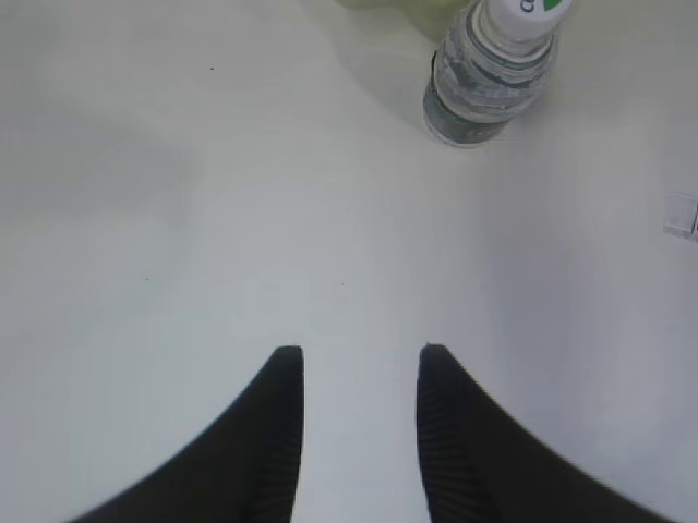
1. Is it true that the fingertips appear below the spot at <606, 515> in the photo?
no
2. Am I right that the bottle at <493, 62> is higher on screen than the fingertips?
yes
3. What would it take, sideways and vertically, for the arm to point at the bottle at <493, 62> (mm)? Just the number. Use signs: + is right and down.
(63, -65)
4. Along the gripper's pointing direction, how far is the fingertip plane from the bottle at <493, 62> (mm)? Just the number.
165
